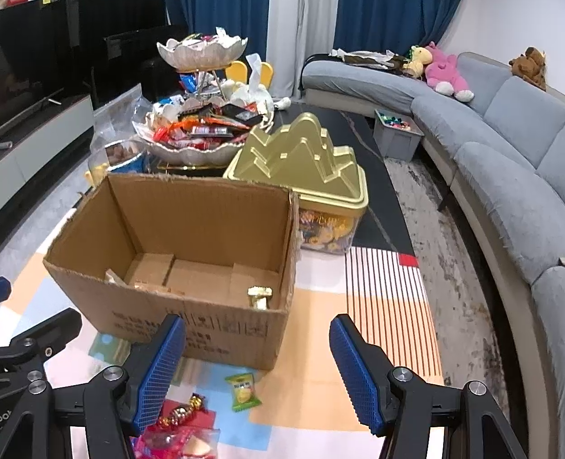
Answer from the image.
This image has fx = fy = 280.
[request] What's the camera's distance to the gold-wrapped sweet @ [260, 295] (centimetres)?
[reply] ~34.0 cm
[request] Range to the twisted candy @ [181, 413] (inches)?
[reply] ~8.8 in
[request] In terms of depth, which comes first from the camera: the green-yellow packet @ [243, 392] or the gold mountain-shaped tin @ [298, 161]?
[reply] the green-yellow packet
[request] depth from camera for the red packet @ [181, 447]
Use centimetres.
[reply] ~18.6 cm
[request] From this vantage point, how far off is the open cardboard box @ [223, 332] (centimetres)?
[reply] ~21.5 cm
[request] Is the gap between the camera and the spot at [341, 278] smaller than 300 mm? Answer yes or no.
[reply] no
